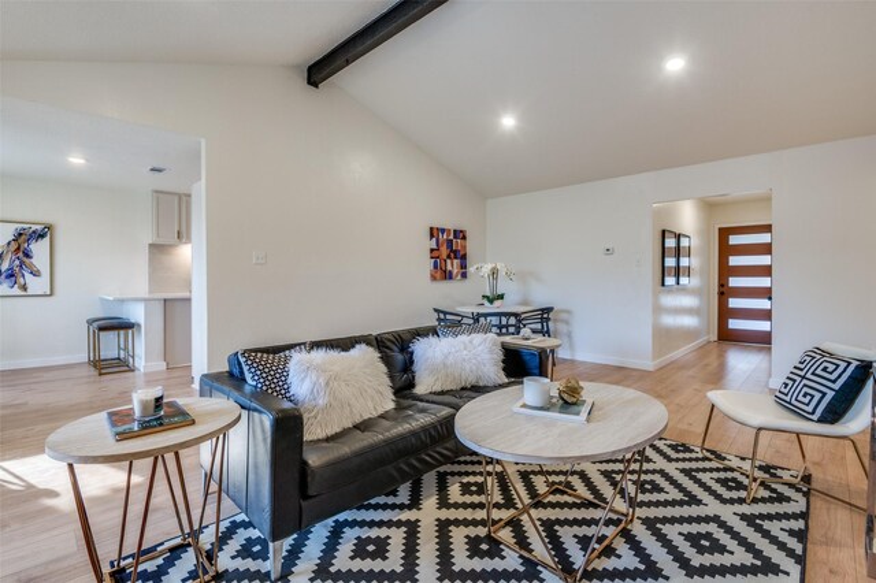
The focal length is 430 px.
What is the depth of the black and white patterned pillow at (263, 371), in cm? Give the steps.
Edges: (237, 353), (292, 353)
True size ≈ 26.8 cm
Size in pixels = 292 - 237 = 55 px
Depth = focal length × true size / size in pixels = 430 × 26.8 / 55 = 209.5 cm
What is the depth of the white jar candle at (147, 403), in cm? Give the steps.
Edges: (147, 387), (147, 419)
True size ≈ 11.5 cm
Size in pixels = 419 - 387 = 32 px
Depth = focal length × true size / size in pixels = 430 × 11.5 / 32 = 154.5 cm
